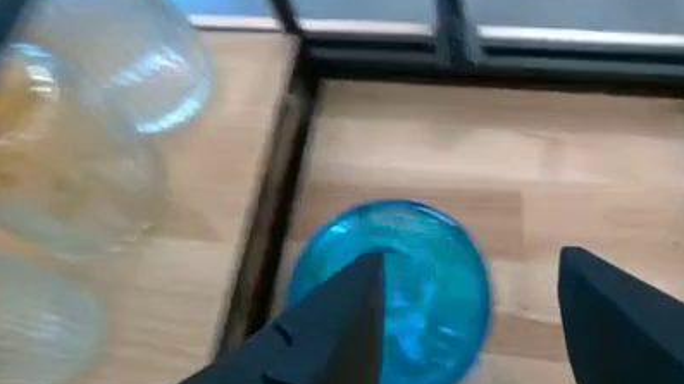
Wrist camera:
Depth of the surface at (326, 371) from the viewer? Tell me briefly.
Close to 6.4 centimeters.
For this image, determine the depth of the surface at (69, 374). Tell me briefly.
Close to 24.3 centimeters.
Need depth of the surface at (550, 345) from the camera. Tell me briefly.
Somewhere near 24.1 centimeters.
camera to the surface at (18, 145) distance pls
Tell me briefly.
22.4 centimeters from the camera.
